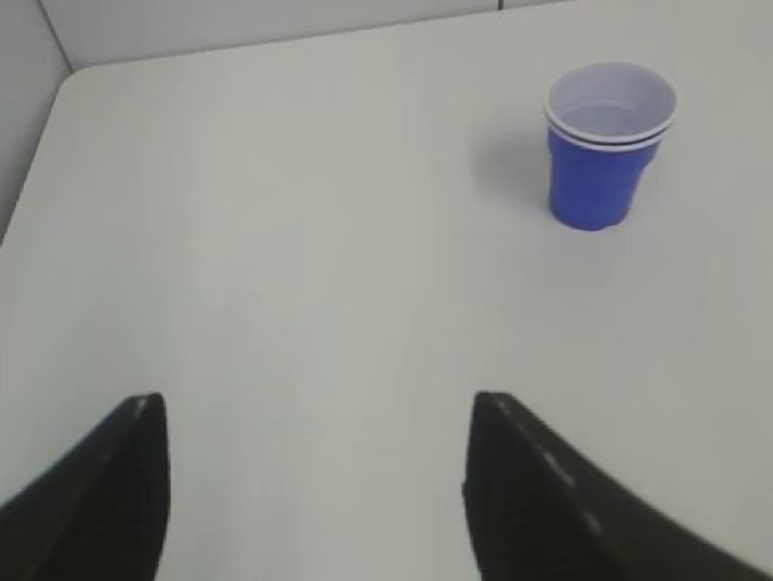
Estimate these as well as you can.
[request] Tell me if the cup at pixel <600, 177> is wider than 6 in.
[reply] nope
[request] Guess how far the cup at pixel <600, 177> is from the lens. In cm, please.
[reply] 43 cm
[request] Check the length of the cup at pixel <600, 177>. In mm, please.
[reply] 104 mm
